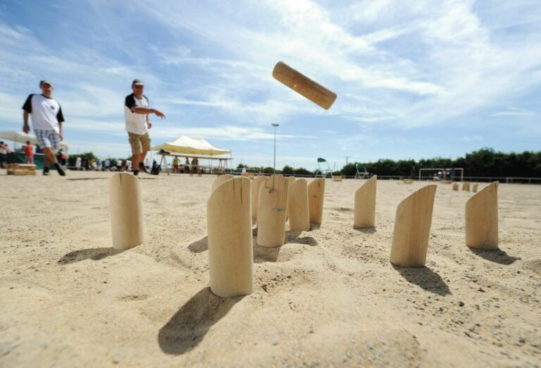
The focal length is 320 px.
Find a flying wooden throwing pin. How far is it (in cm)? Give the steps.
Pixel: (303, 85)
Opposite edges: (274, 67), (332, 102)
Span in pixels = √((332 − 274)² + (102 − 67)²) = 68 px
Physical span ≈ 20.0 cm
Depth = focal length × physical span ÷ span in pixels = 320 × 20.0 ÷ 68 = 94.1 cm
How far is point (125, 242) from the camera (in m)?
0.983
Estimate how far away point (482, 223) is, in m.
1.054
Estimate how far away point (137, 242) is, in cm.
100.4
